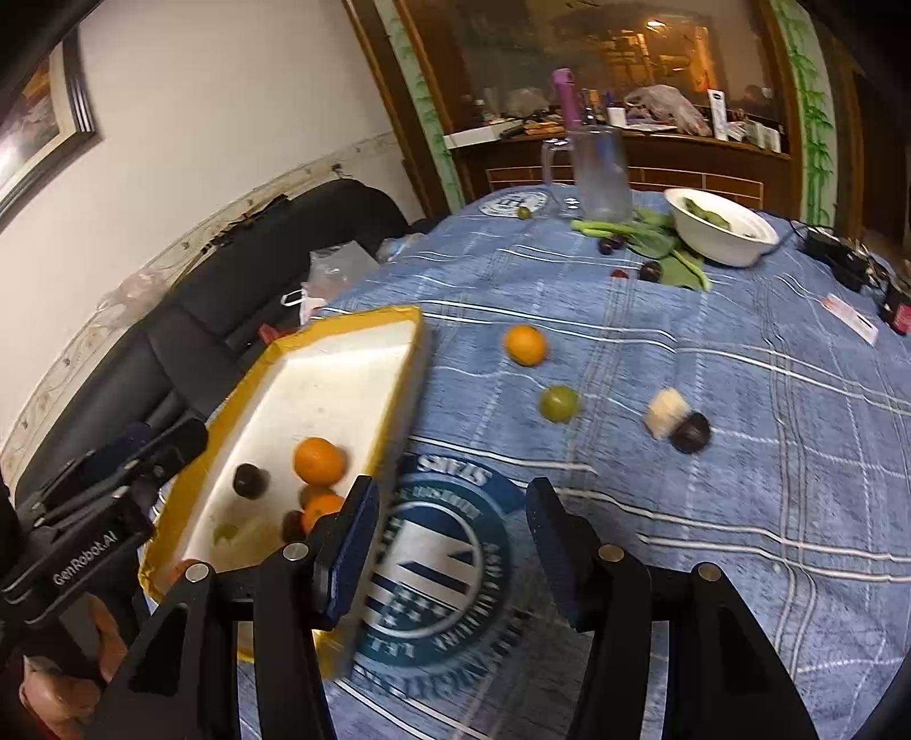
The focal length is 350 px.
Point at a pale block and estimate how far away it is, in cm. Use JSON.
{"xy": [665, 413], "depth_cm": 17.8}
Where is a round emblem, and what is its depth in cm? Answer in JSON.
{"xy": [433, 570], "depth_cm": 17.6}
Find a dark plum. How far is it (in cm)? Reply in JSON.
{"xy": [690, 433], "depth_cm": 17.0}
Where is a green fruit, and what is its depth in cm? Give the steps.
Pixel: (558, 403)
Edges: (538, 404), (580, 404)
Size in pixels = 580 − 538 = 42 px
Physical size ≈ 2.8 cm
Depth = focal length × physical size ÷ size in pixels = 350 × 2.8 ÷ 42 = 23.3 cm
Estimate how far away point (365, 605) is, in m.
0.168
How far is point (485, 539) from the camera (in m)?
0.182
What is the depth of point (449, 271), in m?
0.404
